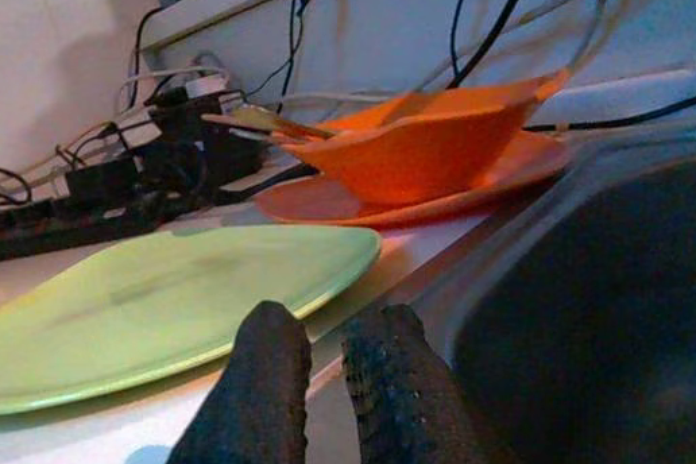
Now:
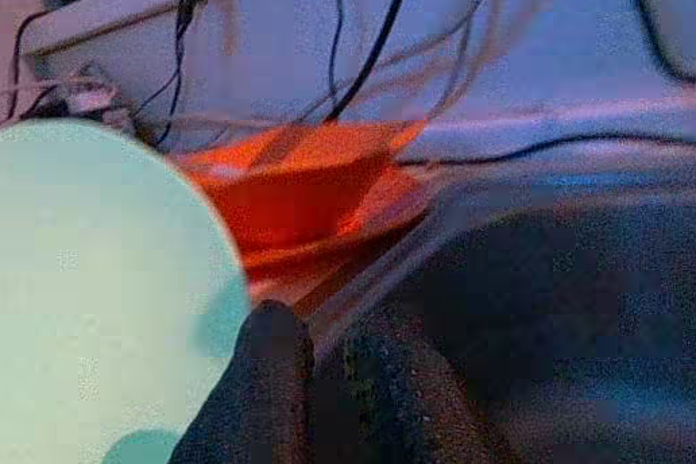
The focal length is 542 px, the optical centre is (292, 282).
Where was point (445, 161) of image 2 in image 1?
[576, 125]
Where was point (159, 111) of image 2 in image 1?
[271, 93]
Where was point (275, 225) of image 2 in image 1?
[410, 183]
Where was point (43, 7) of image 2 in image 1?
[160, 3]
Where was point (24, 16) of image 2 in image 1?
[145, 13]
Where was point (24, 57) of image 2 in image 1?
[143, 51]
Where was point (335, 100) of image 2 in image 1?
[456, 68]
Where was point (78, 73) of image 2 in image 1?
[193, 62]
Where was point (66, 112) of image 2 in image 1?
[186, 97]
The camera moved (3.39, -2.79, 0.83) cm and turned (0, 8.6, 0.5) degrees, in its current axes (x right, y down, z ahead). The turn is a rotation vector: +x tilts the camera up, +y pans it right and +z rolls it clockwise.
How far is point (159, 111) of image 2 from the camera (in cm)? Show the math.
Same point in image 1: (271, 93)
Lens distortion: small
With the camera's turn undone = (271, 93) rotated by (0, -8.6, -0.5) degrees = (187, 90)
Shift in x = 187 − 159 = 28 px
Pixels from centre = 187 − 292 = -105 px
Depth = (focal length × move right − pixels from centre × move ahead) / shift = (542 × 3.39 − (-105) × 0.83) / 28 = (1837.38 − (-87.15)) / 28 = 1924.53 / 28 = 68.7 cm
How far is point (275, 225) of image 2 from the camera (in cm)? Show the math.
Same point in image 1: (410, 183)
Lens distortion: small
With the camera's turn undone = (410, 183) rotated by (0, -8.6, -0.5) degrees = (326, 184)
Shift in x = 326 − 275 = 51 px
Pixels from centre = 326 − 292 = 34 px
Depth = (focal length × move right − pixels from centre × move ahead) / shift = (542 × 3.39 − 34 × 0.83) / 51 = (1837.38 − 28.22) / 51 = 1809.16 / 51 = 35.5 cm
